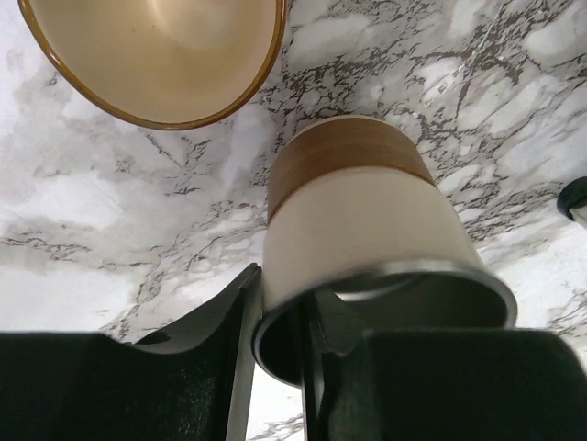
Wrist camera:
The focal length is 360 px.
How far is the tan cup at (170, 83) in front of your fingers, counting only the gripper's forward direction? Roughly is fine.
1 cm.
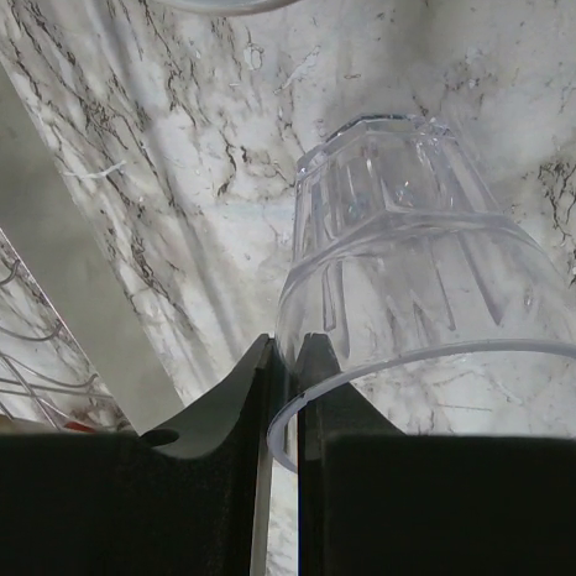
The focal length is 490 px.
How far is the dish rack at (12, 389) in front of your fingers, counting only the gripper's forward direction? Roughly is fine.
12 cm.
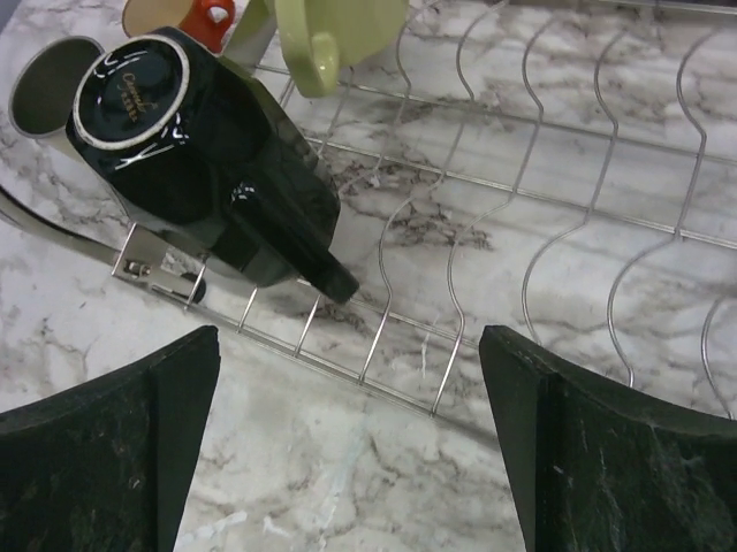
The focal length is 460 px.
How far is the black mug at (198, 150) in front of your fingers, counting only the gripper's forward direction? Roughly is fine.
5 cm.
